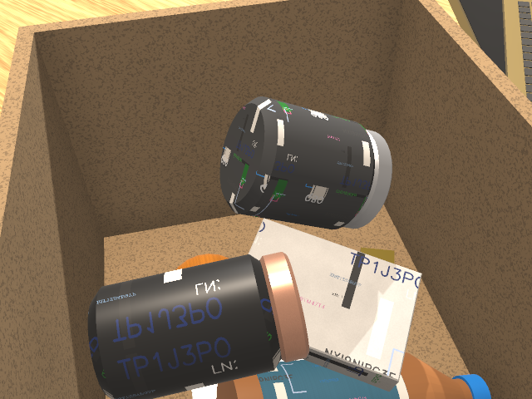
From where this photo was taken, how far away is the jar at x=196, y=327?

The z-distance from the camera to the jar at x=196, y=327 is 11.2 in.

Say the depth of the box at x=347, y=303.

The box at x=347, y=303 is at a depth of 14.2 in.

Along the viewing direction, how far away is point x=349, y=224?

Point x=349, y=224 appears at a camera distance of 15.9 in.

